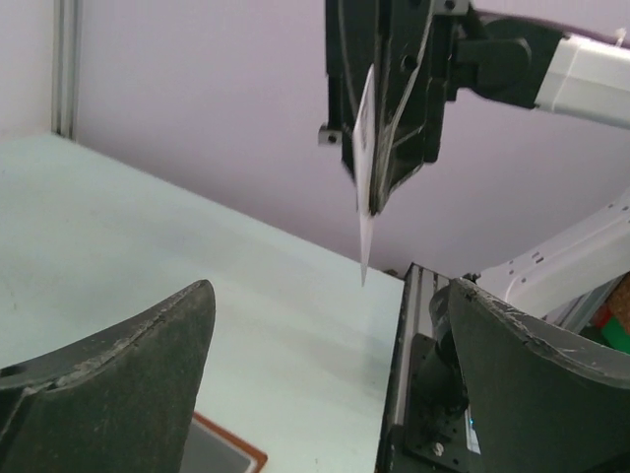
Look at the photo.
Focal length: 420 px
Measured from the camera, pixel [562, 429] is 7 cm away.
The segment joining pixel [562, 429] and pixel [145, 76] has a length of 84 cm.
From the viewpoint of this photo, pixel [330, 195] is 78 cm away.
